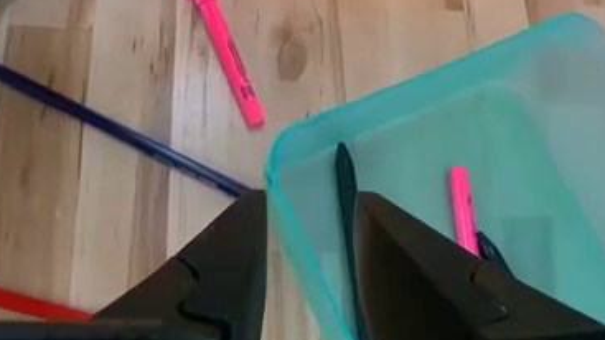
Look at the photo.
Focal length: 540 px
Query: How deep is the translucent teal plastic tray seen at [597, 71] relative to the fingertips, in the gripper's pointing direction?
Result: 17.2 centimetres
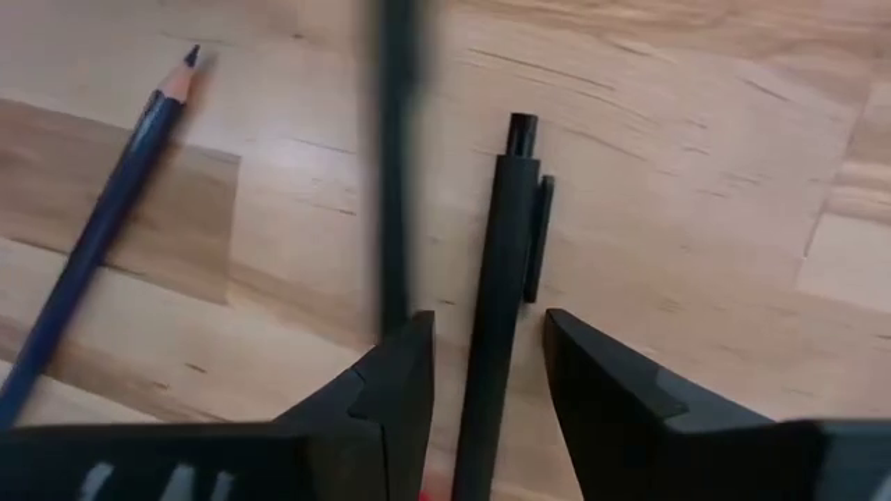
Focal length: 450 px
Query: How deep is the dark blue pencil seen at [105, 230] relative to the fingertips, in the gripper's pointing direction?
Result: 3.2 centimetres
